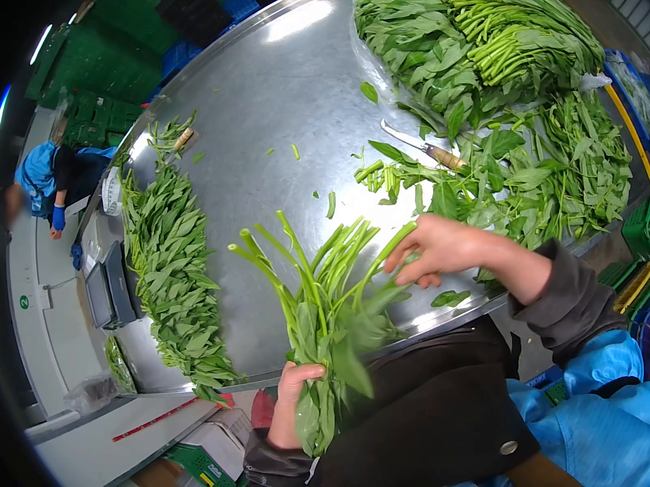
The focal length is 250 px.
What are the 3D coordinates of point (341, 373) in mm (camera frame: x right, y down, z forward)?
(17, 167, 292)

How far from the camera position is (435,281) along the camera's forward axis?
0.273 metres

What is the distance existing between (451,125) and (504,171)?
0.149 m

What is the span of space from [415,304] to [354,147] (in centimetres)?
34.4

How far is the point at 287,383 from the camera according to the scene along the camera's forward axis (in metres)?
0.312

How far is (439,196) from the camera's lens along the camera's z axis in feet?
1.375

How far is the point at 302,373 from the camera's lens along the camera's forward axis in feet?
0.992

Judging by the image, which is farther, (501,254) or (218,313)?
(218,313)

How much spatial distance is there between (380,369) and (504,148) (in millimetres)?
483

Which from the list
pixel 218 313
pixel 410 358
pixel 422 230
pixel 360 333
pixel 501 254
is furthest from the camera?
pixel 218 313

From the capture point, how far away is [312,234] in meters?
0.521

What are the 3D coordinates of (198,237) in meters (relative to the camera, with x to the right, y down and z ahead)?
(-0.349, -0.016, 0.629)

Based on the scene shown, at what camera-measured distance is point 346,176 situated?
49.7 centimetres

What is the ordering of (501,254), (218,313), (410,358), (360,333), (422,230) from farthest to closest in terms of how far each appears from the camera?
(218,313)
(410,358)
(360,333)
(422,230)
(501,254)

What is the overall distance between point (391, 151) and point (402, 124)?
0.253 ft

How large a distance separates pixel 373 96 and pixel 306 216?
30.8 cm

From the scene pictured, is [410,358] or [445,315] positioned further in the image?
[445,315]

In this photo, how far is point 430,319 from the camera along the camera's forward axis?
43.8cm

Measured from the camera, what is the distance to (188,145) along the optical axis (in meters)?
0.668

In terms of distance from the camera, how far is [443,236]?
9.26 inches

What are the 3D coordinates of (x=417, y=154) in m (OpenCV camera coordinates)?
(0.183, -0.183, 0.460)

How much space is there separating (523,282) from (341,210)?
36.3cm

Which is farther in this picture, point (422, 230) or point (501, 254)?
point (422, 230)
